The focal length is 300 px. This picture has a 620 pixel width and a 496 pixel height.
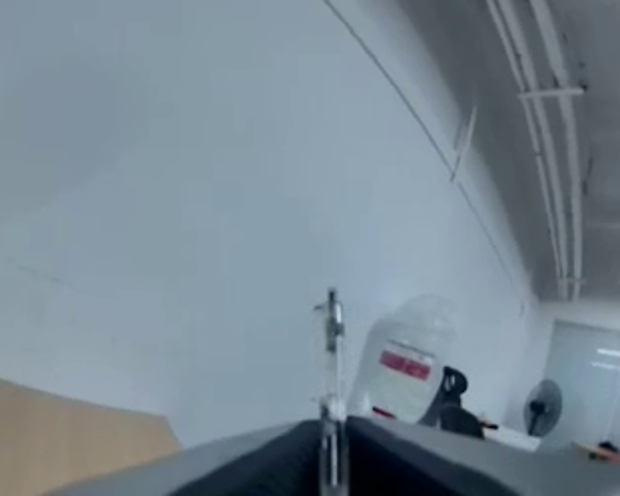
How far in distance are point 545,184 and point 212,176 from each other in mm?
2466

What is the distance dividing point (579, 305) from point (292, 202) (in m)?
4.720

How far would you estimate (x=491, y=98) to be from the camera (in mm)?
2083

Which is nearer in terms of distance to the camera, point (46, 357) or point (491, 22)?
point (46, 357)

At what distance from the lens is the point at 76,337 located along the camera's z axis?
1.767 feet

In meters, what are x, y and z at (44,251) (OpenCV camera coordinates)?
(-0.535, -0.001, 0.501)

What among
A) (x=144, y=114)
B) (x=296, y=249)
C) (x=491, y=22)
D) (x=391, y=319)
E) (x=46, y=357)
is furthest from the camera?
(x=491, y=22)

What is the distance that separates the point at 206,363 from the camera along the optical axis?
2.405 ft

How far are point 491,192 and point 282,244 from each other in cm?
191.9

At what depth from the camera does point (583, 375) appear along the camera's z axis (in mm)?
2962

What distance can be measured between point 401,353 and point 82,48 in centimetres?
129.1

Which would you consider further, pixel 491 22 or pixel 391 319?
pixel 491 22

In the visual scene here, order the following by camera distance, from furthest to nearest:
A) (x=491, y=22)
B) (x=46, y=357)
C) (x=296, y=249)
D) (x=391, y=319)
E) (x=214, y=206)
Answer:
(x=491, y=22)
(x=391, y=319)
(x=296, y=249)
(x=214, y=206)
(x=46, y=357)

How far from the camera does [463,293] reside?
1.776m

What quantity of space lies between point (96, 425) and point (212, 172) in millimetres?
625

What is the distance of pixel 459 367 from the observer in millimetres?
1840

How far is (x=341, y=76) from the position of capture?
1008mm

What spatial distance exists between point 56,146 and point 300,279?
0.715 m

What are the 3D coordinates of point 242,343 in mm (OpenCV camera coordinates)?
(-191, 265, 802)

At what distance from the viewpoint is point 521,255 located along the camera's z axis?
9.334 ft

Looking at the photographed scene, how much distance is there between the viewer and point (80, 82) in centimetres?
52.3

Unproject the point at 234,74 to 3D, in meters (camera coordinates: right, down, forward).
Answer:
(-0.206, -0.471, 0.753)
